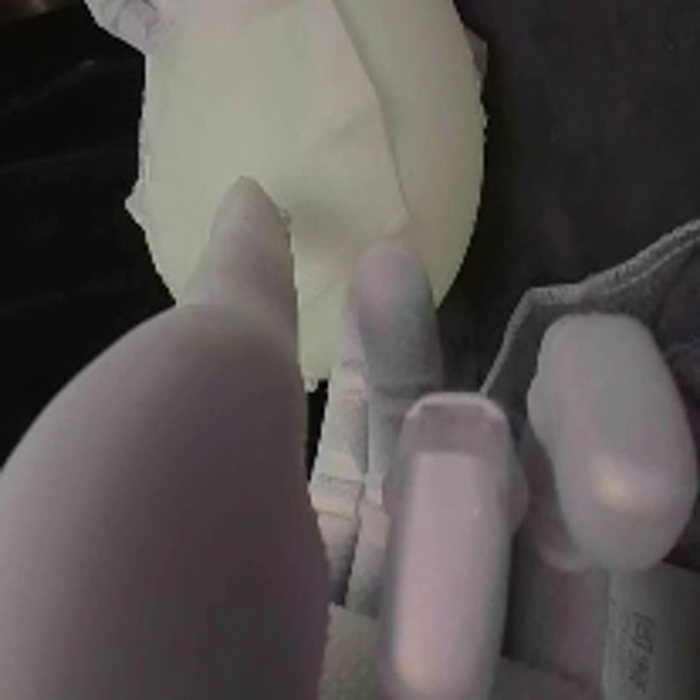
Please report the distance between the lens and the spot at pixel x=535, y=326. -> 182 mm
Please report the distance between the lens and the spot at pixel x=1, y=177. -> 894 mm
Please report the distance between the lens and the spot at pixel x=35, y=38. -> 880 mm
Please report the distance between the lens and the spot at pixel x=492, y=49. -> 178 mm
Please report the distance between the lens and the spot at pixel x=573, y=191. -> 156 mm
